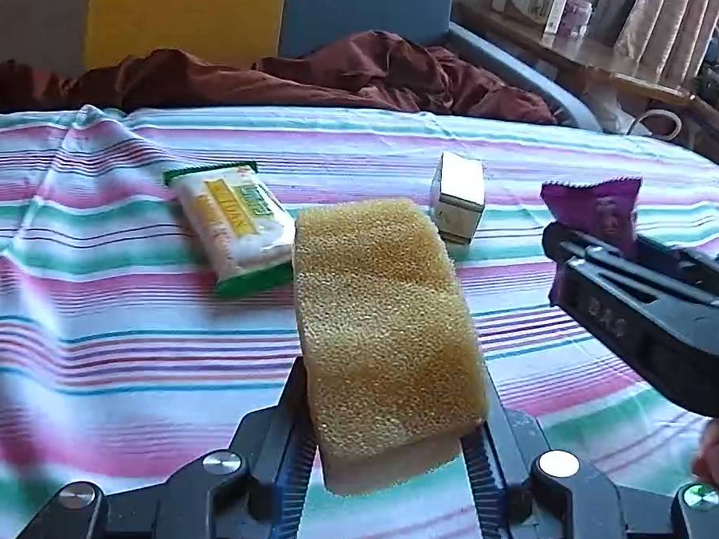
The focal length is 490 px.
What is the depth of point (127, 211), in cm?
26.0
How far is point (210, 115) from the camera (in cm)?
39.2
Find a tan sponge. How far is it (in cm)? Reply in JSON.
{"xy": [396, 372], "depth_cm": 9.6}
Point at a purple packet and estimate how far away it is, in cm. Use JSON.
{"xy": [599, 210], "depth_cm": 22.7}
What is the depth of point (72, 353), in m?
0.179
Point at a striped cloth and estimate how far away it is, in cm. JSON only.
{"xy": [87, 353], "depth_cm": 17.9}
